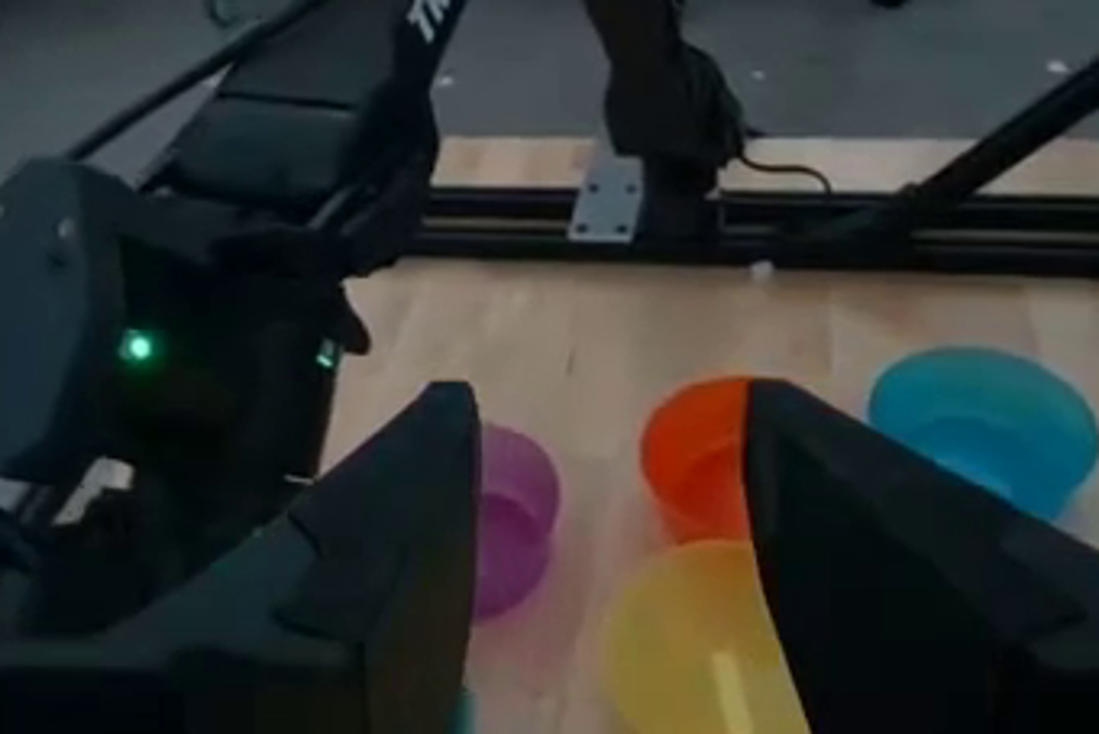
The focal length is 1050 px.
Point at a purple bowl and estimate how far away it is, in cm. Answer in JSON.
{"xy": [515, 470], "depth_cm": 59.7}
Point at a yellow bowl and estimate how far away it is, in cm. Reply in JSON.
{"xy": [703, 696], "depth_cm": 50.4}
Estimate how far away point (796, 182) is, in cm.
82.7
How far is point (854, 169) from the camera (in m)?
0.850
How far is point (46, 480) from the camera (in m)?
0.236
